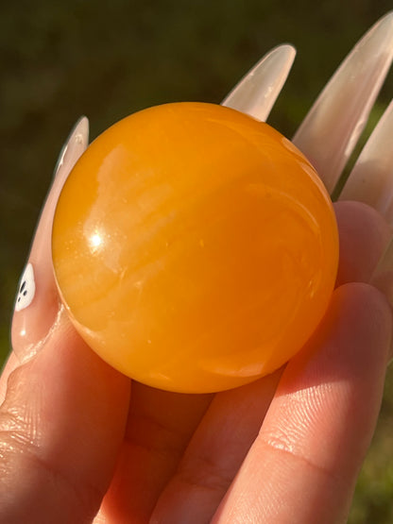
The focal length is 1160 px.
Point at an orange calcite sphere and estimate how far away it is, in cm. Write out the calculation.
Pixel: (194, 247)
Opposite edges: (128, 117), (259, 375)
Apparent size = sqrt((259 - 128)^2 + (375 - 117)^2) = 289 px
Physical size ≈ 4.8 cm
Depth = focal length * physical size / apparent size = 1160 * 4.8 / 289 = 19.3 cm
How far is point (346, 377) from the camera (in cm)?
20.2
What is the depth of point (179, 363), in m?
0.196
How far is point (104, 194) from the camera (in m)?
0.194
